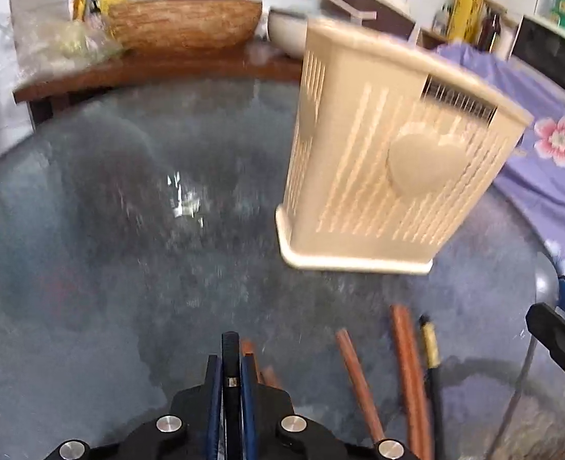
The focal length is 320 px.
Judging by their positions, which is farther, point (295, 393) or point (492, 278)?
point (492, 278)

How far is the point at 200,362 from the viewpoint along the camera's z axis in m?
0.161

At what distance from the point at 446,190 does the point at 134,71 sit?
0.626 m

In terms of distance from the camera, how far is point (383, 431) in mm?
150

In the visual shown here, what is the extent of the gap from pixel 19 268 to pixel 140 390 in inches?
5.52

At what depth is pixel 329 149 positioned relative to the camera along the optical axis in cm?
16.0

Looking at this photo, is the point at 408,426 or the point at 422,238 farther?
the point at 422,238

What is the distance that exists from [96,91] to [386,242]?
2.284 feet

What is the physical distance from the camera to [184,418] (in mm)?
68

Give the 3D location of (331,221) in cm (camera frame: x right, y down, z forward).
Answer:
(3.2, -0.6, 20.1)

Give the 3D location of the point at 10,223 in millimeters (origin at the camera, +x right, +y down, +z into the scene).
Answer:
(-235, -17, 201)

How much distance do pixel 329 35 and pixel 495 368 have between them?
0.841 ft

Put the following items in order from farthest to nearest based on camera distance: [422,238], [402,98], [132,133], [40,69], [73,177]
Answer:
[40,69], [132,133], [73,177], [422,238], [402,98]

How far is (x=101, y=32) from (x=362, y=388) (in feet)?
2.759

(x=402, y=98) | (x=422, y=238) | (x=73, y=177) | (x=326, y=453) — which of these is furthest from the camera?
(x=73, y=177)

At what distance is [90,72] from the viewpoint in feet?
1.714

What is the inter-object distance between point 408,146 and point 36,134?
0.426 metres

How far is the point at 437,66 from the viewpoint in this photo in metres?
0.126

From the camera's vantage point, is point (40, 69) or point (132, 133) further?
point (40, 69)

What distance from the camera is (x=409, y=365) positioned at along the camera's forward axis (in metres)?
0.176

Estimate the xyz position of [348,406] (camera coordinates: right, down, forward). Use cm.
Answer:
(4.2, 9.9, 15.8)

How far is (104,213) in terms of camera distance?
22.9 cm

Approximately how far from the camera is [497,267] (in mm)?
289
